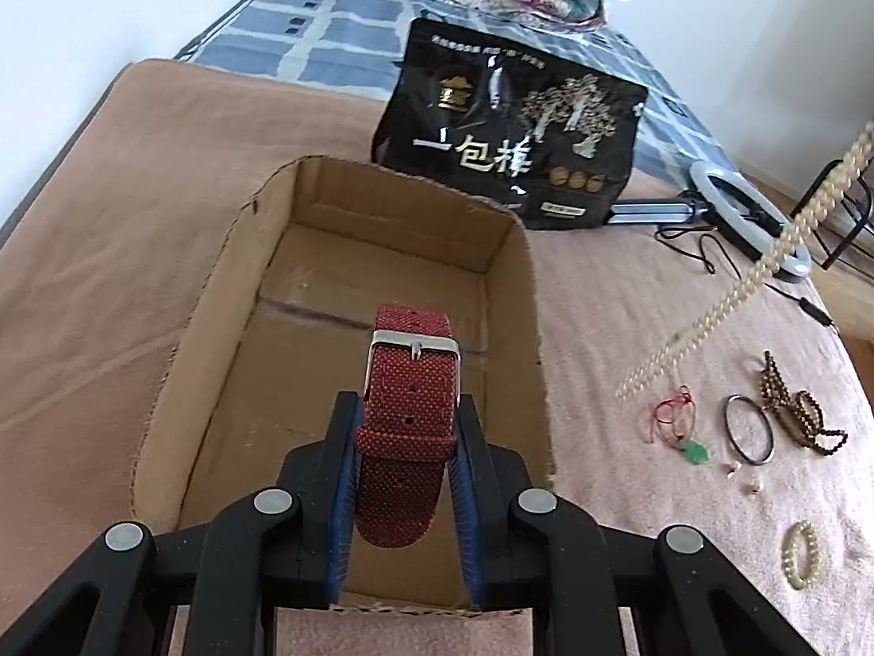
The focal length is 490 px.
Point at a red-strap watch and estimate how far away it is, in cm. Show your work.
Position in the image: (406, 440)
Edges: (363, 421), (455, 436)
Apparent span = √((455 − 363)² + (436 − 421)²) = 93 px
Real span ≈ 1.9 cm
Depth = focal length × real span ÷ apparent span = 490 × 1.9 ÷ 93 = 10.0 cm
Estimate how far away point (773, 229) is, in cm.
61.1
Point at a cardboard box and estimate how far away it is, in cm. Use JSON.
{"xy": [335, 239], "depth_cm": 35.2}
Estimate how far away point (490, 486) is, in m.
0.083
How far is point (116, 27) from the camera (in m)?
0.383
